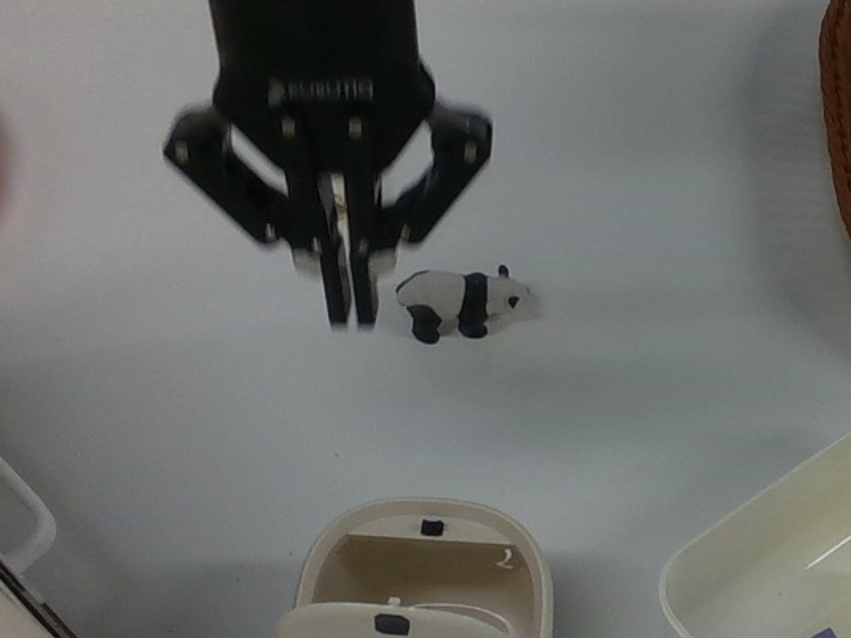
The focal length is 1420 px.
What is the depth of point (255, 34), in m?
0.499
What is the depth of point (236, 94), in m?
0.539
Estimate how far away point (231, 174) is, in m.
0.564
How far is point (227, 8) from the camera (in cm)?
50.0
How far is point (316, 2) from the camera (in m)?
0.489
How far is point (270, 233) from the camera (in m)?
0.578
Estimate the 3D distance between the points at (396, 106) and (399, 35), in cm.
3.3
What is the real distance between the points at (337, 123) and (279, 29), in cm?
5.7
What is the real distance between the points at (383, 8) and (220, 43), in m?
0.065
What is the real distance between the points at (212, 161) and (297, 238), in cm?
4.5
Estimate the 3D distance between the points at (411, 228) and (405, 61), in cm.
7.2
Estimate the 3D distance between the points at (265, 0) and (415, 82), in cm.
6.8
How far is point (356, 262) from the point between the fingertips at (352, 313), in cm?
3.6
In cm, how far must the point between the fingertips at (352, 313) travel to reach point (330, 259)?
3.7
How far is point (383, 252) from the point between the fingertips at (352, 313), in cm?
4.1
